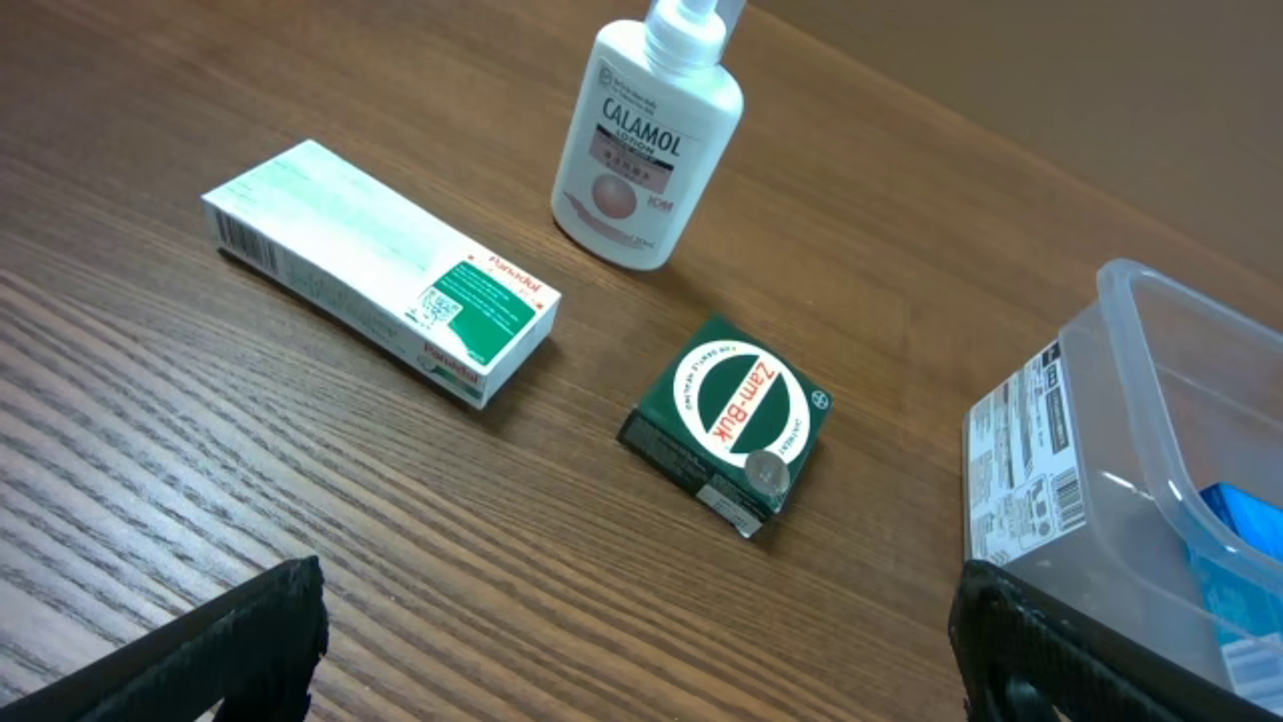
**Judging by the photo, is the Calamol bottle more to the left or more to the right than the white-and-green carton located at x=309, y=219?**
right

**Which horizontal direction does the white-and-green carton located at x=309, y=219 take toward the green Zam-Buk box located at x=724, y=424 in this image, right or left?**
right

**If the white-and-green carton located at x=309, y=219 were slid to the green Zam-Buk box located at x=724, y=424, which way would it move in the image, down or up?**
down

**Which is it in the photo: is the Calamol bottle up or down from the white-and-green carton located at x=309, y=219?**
up

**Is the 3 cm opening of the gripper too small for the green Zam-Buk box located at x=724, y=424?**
Yes

